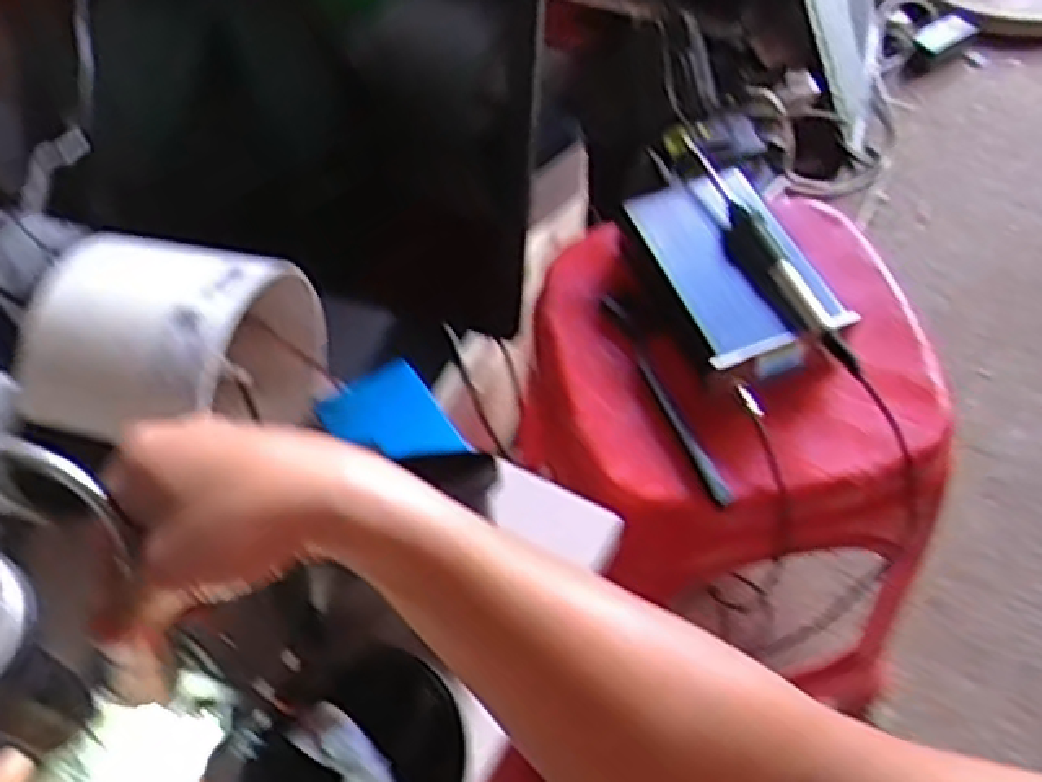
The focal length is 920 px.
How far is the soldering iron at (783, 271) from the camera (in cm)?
62.9
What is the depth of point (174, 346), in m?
0.459
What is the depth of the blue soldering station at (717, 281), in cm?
64.2
